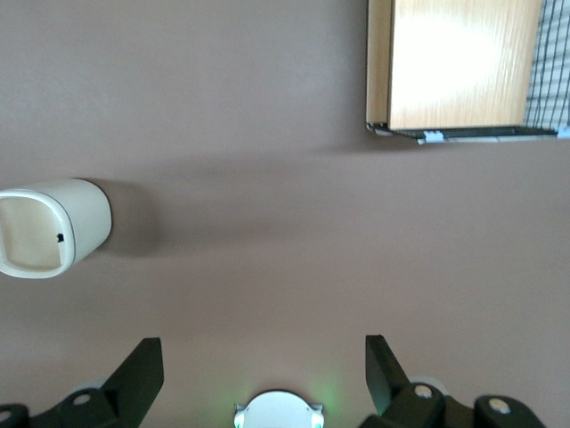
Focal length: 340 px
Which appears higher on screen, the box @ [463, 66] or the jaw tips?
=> the box @ [463, 66]
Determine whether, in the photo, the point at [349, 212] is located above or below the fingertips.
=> above
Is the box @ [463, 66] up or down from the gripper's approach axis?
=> up
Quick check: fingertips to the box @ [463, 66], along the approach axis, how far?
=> around 10.4 inches
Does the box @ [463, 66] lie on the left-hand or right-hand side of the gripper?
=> right
